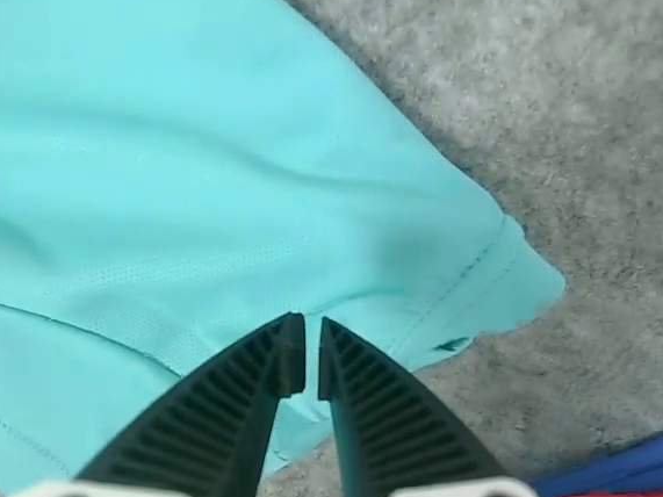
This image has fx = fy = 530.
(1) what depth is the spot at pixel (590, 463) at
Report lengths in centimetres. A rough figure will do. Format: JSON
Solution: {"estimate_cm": 22}
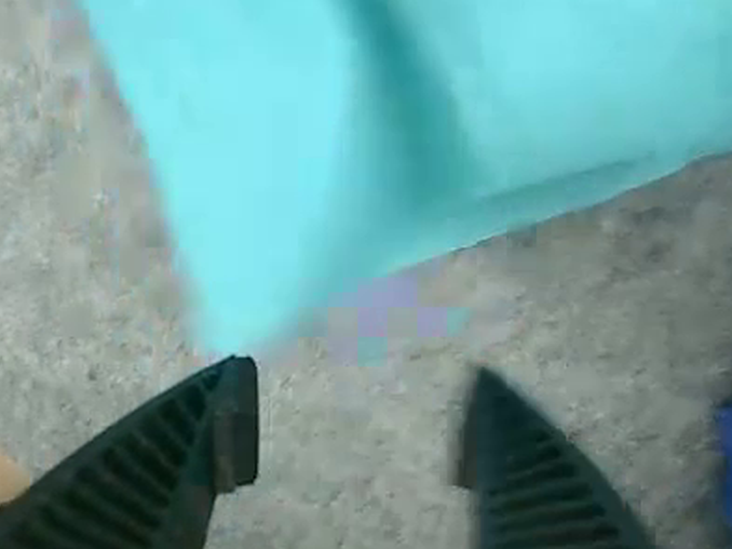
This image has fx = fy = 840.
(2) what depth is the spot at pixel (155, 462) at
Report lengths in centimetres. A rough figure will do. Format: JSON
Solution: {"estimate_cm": 11}
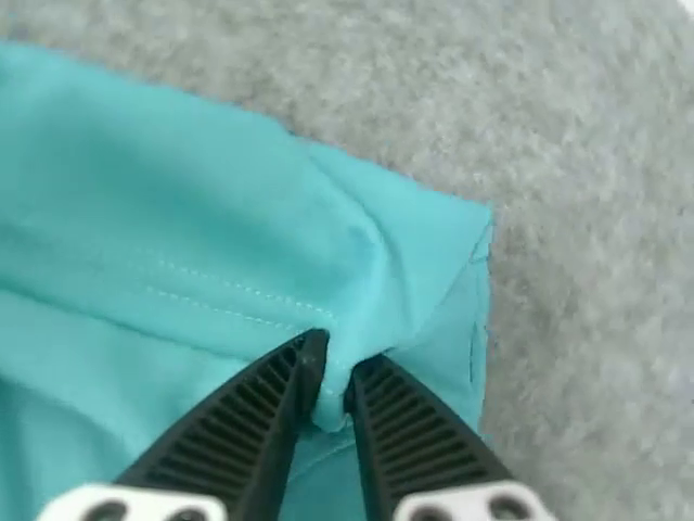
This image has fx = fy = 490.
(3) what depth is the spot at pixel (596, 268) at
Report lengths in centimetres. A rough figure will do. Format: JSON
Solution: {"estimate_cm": 16}
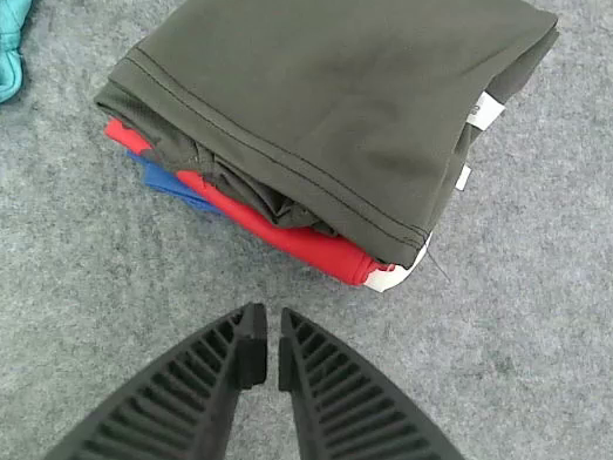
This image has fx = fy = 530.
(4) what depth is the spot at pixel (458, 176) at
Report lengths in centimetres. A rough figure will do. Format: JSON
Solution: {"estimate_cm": 25}
